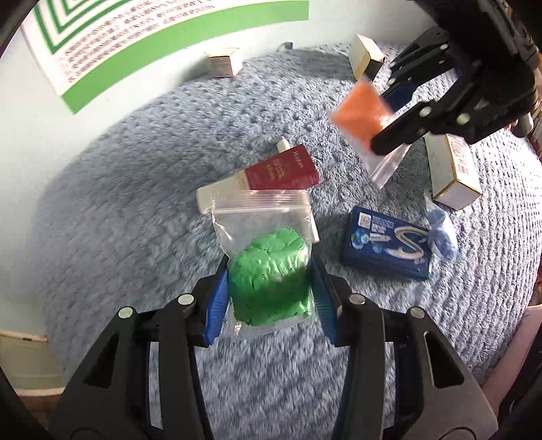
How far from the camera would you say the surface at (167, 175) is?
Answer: 0.213 metres
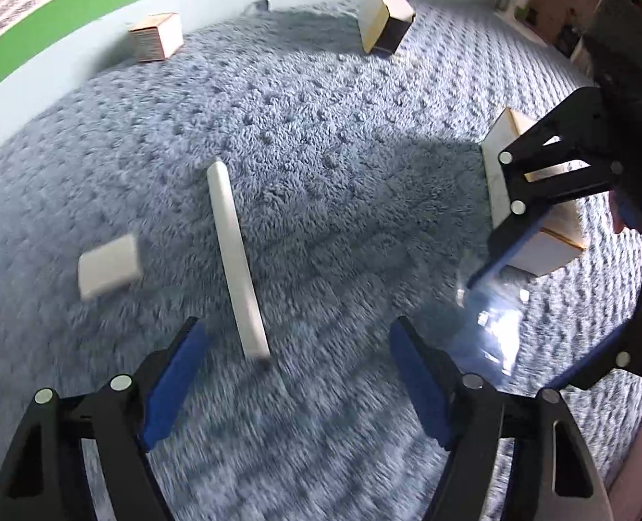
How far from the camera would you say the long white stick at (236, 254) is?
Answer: 0.149 metres
